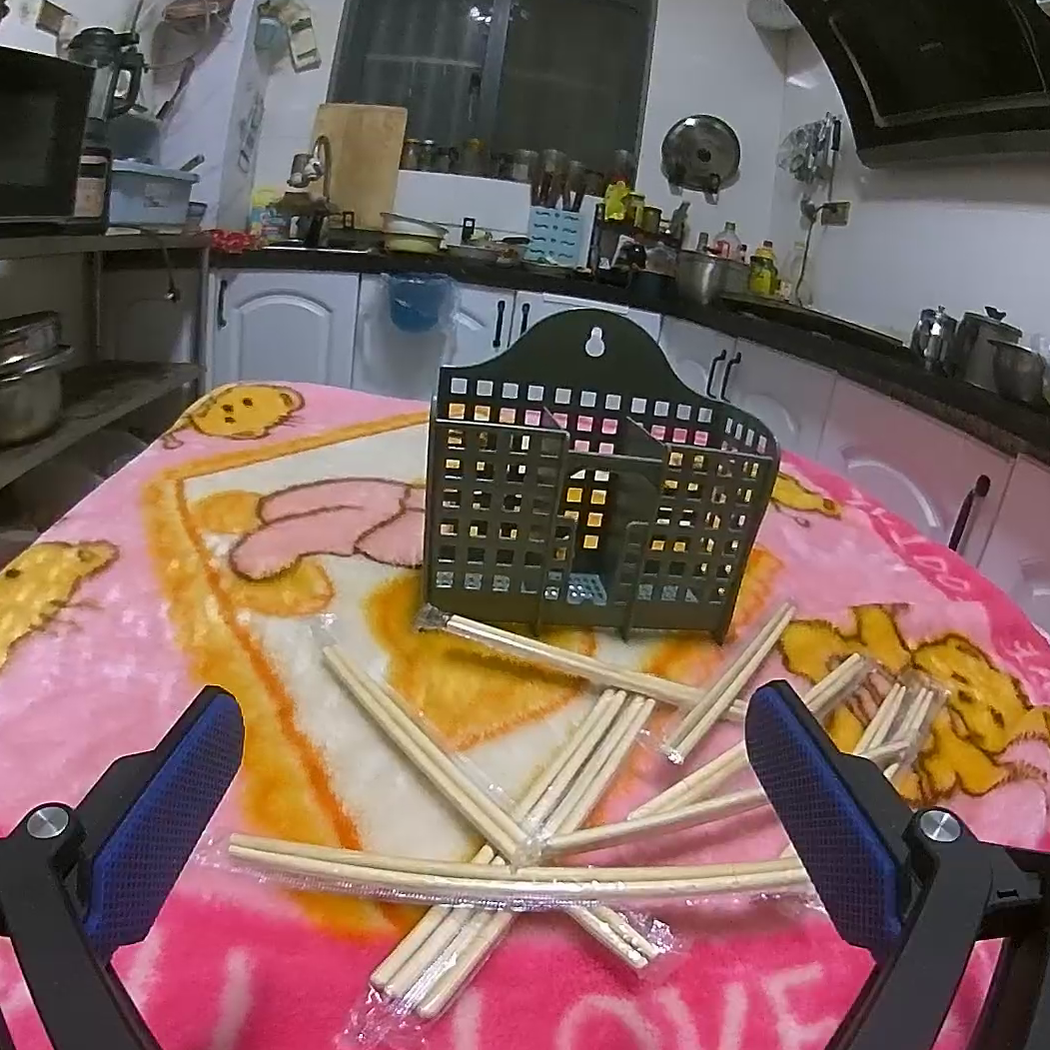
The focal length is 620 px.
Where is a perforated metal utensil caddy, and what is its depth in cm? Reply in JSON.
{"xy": [643, 518], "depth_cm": 30.2}
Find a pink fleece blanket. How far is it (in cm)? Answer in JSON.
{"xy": [277, 513], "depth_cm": 41.0}
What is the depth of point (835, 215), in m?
1.531
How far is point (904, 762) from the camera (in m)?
0.233
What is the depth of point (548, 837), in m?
0.178
